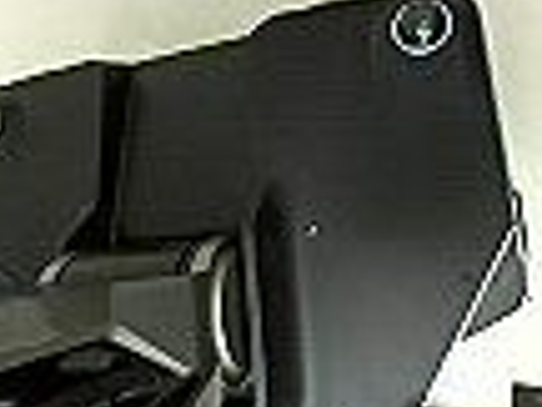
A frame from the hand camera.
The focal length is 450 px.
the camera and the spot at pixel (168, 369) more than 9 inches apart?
yes
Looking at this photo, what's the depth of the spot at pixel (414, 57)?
41.2 centimetres
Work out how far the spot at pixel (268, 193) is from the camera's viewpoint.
43.1 centimetres
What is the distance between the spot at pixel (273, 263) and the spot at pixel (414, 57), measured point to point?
23.0 centimetres
